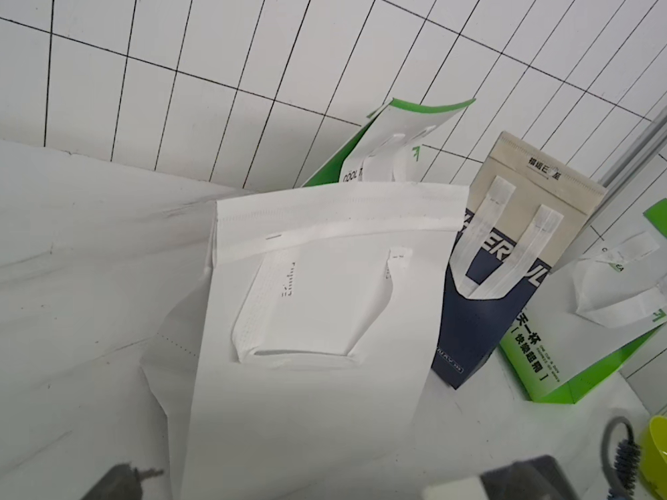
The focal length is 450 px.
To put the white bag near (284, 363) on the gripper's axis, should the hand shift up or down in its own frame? down
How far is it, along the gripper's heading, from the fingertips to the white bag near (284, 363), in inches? 7.2 in
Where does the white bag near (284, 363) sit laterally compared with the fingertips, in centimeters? 1.7 cm to the left
